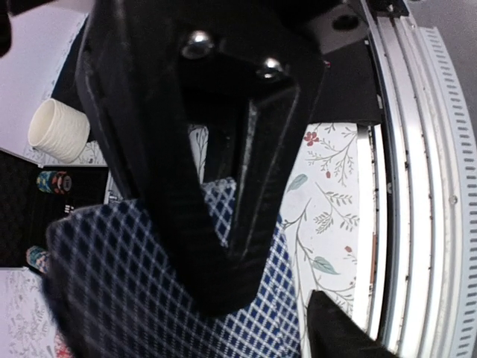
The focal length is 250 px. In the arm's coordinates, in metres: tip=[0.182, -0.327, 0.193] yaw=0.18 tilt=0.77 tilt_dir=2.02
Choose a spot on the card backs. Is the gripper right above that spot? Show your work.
Card backs: pixel (112, 298)
Going straight down, the gripper lands at: (237, 304)
Offset right in the picture ≈ -0.011 m
Offset up in the picture ≈ 0.011 m
Picture right, in the arm's axes = (cos(yaw), sin(yaw)) = (cos(0.18), sin(0.18)) = (0.984, 0.179)
Picture up, in the arm's axes = (-sin(yaw), cos(yaw)) = (-0.179, 0.984)
Move = offset right · picture right + offset up · picture up = -0.011 · (0.984, 0.179) + 0.011 · (-0.179, 0.984) = (-0.013, 0.009) m
Goal = tip + move = (0.182, -0.327) + (-0.013, 0.009) = (0.169, -0.318) m
Length of the move = √((-0.013)² + 0.009²) = 0.016 m
Lined up (within 0.02 m)? 0.016 < 0.02, so yes
